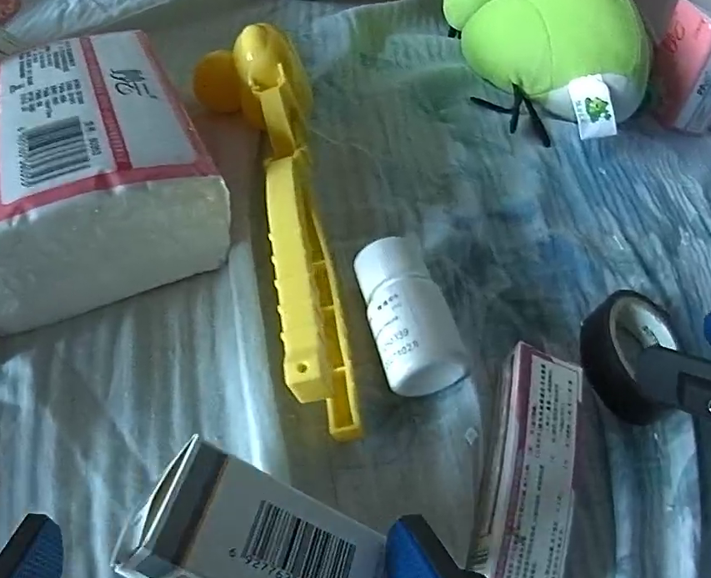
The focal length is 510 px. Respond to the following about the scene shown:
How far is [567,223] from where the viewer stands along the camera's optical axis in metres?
0.250

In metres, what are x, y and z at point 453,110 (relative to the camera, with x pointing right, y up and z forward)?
(0.061, 0.104, 0.286)

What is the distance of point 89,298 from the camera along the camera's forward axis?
155mm

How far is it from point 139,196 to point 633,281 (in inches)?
9.03

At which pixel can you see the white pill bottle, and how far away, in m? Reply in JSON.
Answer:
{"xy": [408, 319], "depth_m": 0.162}

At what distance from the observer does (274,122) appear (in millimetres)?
186

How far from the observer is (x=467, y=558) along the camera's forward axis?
0.142m

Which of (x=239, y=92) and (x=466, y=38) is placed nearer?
(x=239, y=92)

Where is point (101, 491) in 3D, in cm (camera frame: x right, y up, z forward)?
(-7.4, -5.9, 12.9)

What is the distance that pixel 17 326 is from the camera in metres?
0.147

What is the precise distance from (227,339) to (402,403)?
6.2 cm

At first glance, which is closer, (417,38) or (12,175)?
(12,175)

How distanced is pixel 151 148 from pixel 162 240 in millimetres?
30

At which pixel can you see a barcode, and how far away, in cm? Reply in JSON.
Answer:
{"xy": [262, 556], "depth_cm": 9.5}

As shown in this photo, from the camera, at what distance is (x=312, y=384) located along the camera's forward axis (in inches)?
4.69

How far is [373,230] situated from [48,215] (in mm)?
126

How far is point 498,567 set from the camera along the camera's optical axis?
129 millimetres

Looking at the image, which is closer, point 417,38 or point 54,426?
point 54,426

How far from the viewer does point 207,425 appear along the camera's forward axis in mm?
150
